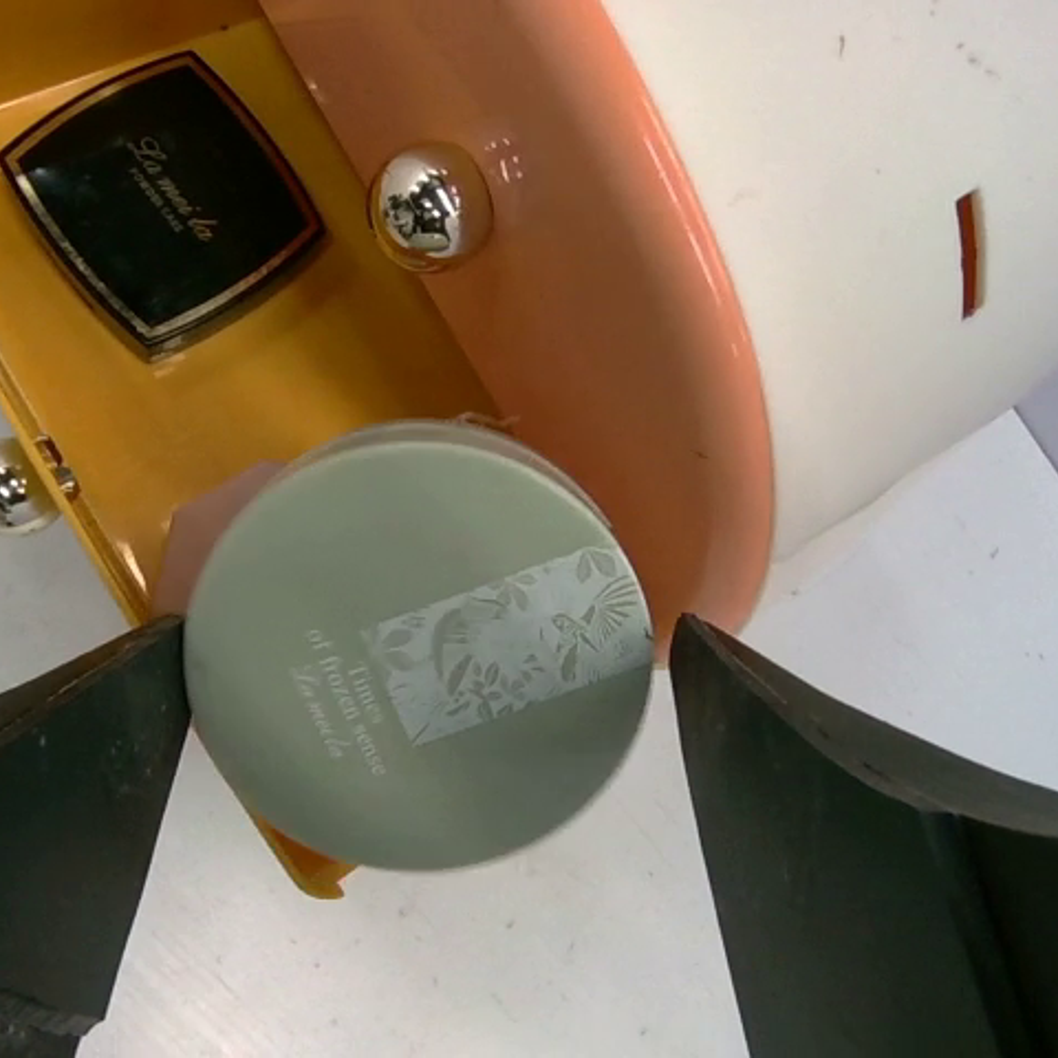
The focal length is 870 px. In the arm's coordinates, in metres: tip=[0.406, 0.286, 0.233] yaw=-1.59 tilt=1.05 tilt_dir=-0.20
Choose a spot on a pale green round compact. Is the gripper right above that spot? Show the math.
Pale green round compact: at (417, 627)
Going straight down, the gripper lands at: (433, 638)
Gap right in the picture: about -0.006 m
Gap up in the picture: about 0.001 m
Picture right, in the arm's axes = (cos(yaw), sin(yaw)) = (cos(-1.59), sin(-1.59)) = (-0.019, -1.000)
Picture up, in the arm's axes = (-sin(yaw), cos(yaw)) = (1.000, -0.019)
Move = gap right * picture right + gap up * picture up = -0.006 * (-0.019, -1.000) + 0.001 * (1.000, -0.019) = (0.001, 0.006) m
Target = tip + move = (0.406, 0.286) + (0.001, 0.006) = (0.407, 0.292) m
Length of the move = sqrt(0.001^2 + 0.006^2) = 0.006 m
Lined up (within 0.02 m)? 0.006 < 0.02, so yes
